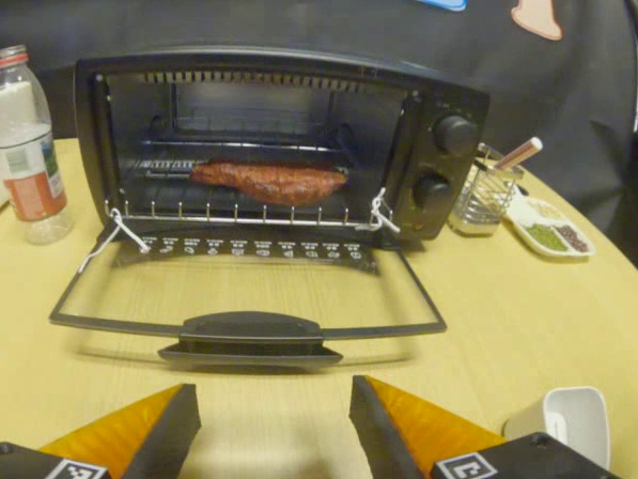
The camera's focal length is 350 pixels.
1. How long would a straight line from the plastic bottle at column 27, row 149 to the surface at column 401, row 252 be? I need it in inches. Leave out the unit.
15.7
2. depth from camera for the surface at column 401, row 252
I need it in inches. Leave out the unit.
14.1
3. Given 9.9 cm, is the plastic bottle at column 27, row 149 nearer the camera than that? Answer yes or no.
no
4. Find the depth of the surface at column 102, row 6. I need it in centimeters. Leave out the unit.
36.8
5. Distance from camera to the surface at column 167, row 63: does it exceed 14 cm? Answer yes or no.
yes
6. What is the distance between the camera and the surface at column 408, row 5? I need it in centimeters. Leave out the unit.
48.9
